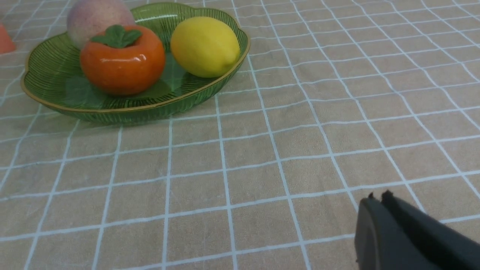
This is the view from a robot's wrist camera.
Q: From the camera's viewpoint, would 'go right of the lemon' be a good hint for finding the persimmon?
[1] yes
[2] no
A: 2
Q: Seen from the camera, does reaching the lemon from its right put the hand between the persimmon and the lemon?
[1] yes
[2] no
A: 2
